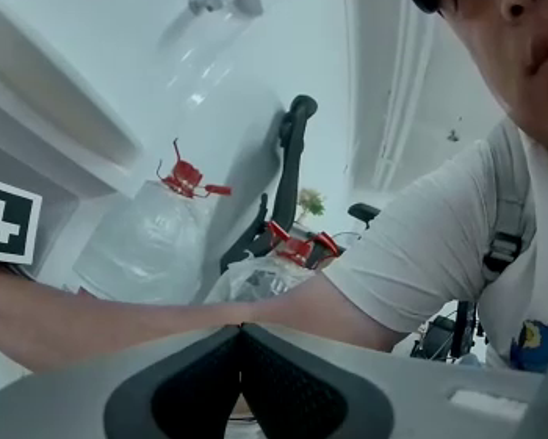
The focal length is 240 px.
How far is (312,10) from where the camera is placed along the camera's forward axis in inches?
38.15

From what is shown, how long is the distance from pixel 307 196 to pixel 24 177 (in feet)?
4.850

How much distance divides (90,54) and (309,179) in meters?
1.731

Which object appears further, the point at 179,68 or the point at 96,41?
the point at 179,68

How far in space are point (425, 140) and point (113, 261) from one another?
165.82 inches

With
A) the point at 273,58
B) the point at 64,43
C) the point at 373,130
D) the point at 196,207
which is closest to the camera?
the point at 64,43

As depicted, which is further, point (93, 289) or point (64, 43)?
point (93, 289)

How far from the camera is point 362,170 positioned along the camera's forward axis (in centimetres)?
407.3

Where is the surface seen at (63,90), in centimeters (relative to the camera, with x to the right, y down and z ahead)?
(-15.5, -9.6, 11.9)

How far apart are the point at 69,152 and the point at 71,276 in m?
0.221

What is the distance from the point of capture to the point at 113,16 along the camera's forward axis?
0.155 meters

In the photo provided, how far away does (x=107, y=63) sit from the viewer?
0.174 metres

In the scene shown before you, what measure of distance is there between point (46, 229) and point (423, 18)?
2.667 meters

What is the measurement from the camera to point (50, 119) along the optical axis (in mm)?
134

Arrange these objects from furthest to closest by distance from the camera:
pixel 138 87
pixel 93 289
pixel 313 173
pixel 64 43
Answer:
1. pixel 313 173
2. pixel 93 289
3. pixel 138 87
4. pixel 64 43

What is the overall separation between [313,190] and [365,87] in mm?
1843

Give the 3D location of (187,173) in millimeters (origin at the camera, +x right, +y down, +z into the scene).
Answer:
(-172, -92, 441)

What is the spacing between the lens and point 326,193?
249.9 cm

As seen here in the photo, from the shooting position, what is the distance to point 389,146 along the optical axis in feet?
10.453

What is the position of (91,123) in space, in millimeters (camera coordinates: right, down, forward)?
(-155, -82, 157)

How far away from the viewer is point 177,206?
1.275 ft

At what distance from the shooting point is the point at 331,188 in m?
2.629
